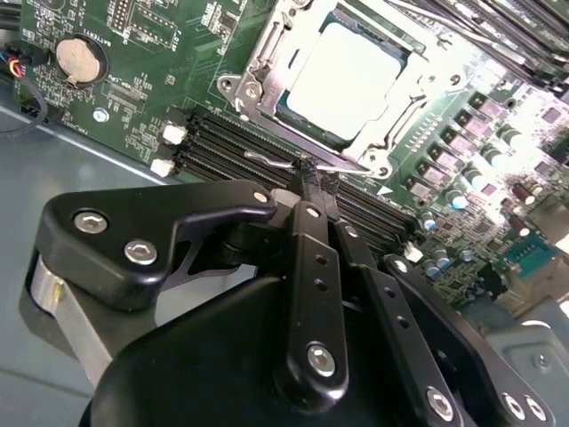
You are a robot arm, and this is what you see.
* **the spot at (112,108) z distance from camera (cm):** 18.1
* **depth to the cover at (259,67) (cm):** 16.2
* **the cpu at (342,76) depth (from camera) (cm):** 16.0
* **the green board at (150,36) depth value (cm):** 16.2
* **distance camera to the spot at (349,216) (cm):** 20.8
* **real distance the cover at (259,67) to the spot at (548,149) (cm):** 15.5
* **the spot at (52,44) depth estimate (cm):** 16.6
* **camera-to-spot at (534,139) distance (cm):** 17.9
